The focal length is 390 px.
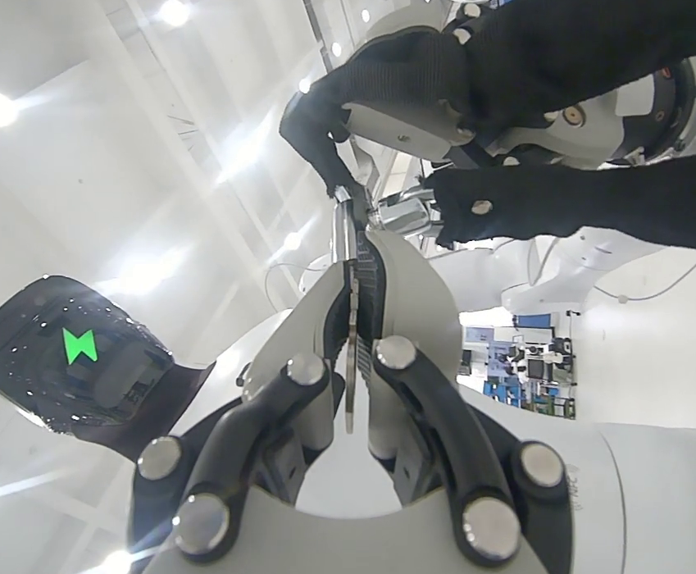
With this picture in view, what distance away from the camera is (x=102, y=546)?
314.0 cm

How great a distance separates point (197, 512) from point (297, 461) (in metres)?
0.029

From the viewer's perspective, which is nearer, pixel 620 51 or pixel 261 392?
pixel 261 392

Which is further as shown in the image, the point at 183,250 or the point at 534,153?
the point at 183,250

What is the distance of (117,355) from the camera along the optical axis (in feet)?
1.589

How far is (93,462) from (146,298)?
1.366 m

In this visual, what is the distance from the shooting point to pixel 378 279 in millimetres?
110

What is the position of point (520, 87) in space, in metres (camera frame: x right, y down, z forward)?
(0.064, -0.072, 0.139)

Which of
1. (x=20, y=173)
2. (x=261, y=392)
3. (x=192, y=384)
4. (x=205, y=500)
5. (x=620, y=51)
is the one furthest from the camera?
(x=20, y=173)

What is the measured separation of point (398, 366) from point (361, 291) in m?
0.035

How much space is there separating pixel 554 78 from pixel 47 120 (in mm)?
3661

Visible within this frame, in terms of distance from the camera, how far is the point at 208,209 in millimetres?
3850

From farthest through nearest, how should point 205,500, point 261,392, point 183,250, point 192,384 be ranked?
point 183,250, point 192,384, point 261,392, point 205,500

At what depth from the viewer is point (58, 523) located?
2.893 m

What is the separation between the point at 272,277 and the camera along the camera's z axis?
464.3 cm

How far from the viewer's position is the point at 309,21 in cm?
466.3

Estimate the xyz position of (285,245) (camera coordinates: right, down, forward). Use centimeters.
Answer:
(-68.9, -50.3, 473.6)

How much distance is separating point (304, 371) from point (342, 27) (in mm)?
6171

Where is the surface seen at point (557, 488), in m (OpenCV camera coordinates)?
(0.036, 0.034, 0.068)

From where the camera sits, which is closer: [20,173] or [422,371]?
[422,371]

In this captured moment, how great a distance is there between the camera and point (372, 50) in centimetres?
14.2

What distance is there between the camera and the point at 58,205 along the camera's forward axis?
285.7 centimetres

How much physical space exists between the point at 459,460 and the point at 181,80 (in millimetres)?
4283
